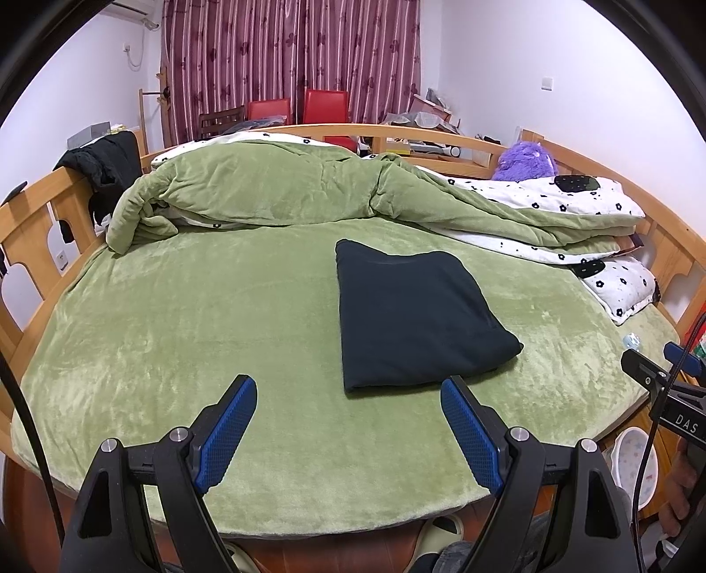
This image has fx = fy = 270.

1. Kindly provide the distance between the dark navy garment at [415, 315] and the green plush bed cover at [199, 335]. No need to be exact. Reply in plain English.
Around 38cm.
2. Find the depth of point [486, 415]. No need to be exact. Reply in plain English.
Depth: 9cm.
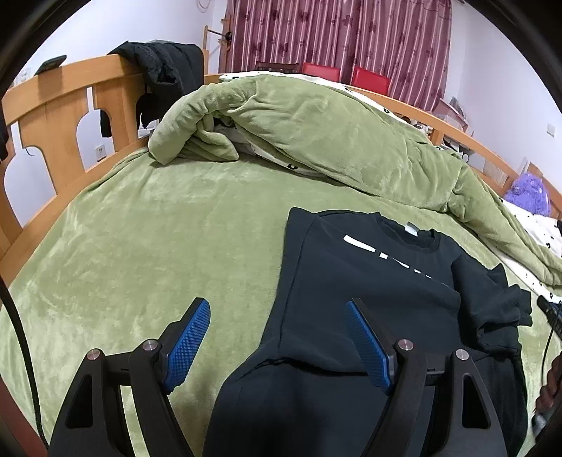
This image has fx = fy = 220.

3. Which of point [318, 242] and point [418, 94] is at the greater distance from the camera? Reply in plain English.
Point [418, 94], by depth.
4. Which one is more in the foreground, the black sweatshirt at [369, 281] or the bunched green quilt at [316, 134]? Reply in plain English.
The black sweatshirt is closest.
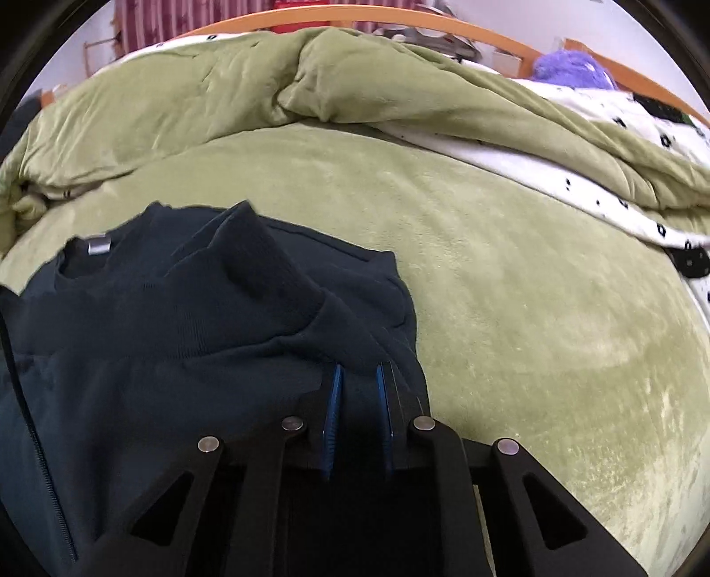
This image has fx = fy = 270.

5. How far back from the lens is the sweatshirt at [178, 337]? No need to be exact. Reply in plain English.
Around 12cm.
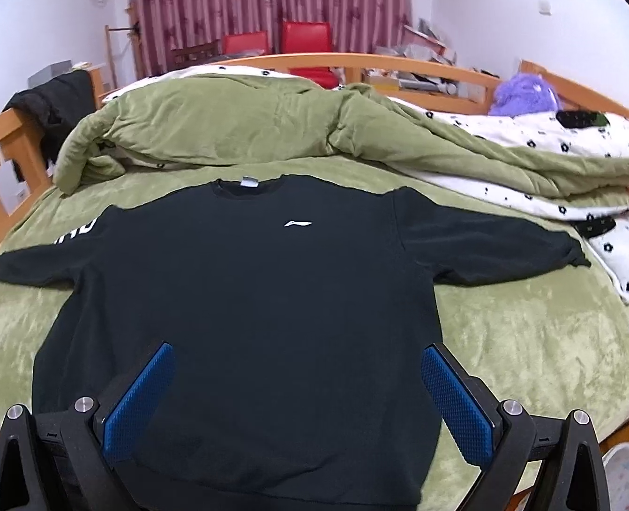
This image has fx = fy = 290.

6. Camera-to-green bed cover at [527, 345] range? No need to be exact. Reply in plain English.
The camera is 31cm from the green bed cover at [527, 345].
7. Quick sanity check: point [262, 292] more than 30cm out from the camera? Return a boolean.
true
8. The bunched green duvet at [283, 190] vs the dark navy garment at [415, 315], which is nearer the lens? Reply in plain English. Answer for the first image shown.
The dark navy garment is closer to the camera.
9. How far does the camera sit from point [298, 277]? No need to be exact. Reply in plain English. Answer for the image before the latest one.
Looks like 13cm.
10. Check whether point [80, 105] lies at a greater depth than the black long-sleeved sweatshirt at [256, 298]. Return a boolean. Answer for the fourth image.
true
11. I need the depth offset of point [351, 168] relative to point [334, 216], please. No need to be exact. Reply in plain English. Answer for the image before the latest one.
Point [351, 168] is 4cm farther back.
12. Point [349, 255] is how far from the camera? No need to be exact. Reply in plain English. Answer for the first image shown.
55cm or so.
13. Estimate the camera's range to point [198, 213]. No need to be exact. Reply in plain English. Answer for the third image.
Estimated at 19cm.
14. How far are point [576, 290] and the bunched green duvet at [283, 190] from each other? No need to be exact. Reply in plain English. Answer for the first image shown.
That's roughly 94cm.
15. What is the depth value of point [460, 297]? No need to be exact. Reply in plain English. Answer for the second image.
The depth is 28cm.
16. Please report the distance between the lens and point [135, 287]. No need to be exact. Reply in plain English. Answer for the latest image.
Around 39cm.
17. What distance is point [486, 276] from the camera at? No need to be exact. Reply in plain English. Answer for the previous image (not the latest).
I'd say 17cm.
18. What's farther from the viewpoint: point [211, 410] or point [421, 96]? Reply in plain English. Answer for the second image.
Point [421, 96] is the more distant one.
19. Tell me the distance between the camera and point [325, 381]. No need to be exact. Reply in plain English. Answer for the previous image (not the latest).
Depth: 10cm.
